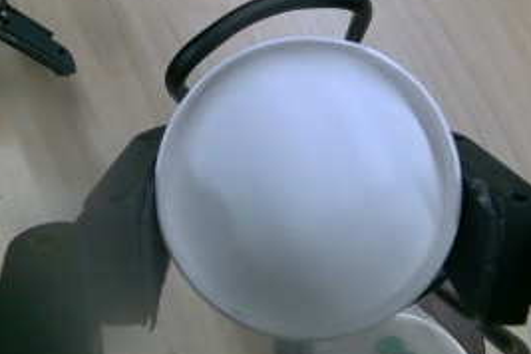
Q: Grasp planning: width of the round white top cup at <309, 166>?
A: About 5.5 cm across.
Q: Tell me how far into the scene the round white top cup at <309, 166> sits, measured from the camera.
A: That's 7.9 cm.
